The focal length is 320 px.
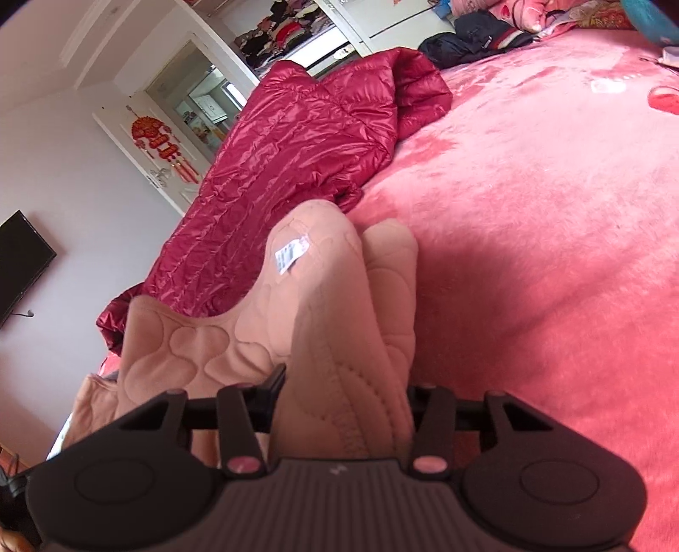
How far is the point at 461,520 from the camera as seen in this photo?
0.131 ft

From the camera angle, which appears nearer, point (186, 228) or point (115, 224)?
point (186, 228)

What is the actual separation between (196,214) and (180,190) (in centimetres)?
252.3

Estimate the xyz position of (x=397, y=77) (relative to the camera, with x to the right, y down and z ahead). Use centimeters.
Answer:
(8.6, -32.5, 38.2)

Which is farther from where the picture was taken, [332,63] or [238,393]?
[332,63]

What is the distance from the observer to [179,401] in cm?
7.7

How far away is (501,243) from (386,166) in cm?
21.8

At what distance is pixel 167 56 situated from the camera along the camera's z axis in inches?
75.09

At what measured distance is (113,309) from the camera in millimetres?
356

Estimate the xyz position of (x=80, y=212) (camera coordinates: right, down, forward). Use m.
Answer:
(-1.834, -0.590, 1.614)

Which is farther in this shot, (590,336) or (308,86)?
(308,86)

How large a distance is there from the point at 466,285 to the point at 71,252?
2295mm

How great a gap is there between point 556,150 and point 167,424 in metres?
0.310

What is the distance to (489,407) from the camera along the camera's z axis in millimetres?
77

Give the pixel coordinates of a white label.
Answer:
[291,253]

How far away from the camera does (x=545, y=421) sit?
6.6 centimetres

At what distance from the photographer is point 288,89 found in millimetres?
406

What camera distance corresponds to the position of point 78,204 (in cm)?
160.8
